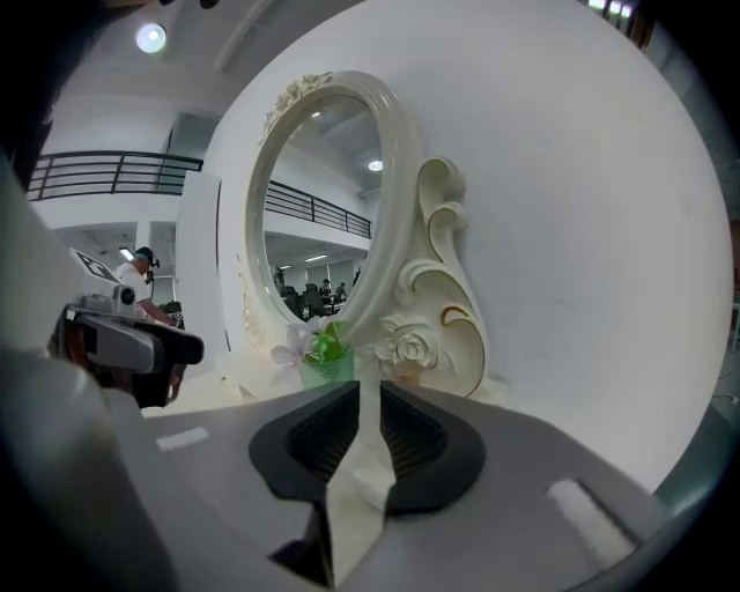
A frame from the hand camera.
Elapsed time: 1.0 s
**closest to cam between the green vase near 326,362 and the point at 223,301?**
The green vase near 326,362, it seems.

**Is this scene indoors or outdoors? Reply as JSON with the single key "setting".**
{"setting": "indoors"}

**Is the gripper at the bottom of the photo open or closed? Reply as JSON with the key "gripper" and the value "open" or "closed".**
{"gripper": "open"}

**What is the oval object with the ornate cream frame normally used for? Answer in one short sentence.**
It is a mirror, used for looking at your own reflection.

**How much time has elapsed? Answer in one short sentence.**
The elapsed time is 1.0 s.

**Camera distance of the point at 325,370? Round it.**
Depth: 19 centimeters.

